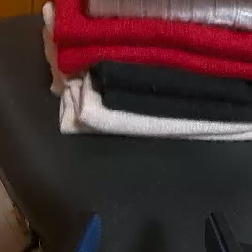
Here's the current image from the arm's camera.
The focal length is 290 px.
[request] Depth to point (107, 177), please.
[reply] Roughly 5.8 inches.
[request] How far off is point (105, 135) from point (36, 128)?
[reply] Roughly 1.7 inches.
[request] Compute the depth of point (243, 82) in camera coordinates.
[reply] Roughly 6.5 inches.
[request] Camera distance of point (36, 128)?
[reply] Roughly 6.5 inches.
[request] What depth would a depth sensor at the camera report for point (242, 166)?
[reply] Roughly 7.0 inches.
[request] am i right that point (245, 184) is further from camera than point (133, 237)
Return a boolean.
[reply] True
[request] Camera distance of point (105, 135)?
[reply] Roughly 6.8 inches.
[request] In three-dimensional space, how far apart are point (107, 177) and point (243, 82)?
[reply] Roughly 3.9 inches.
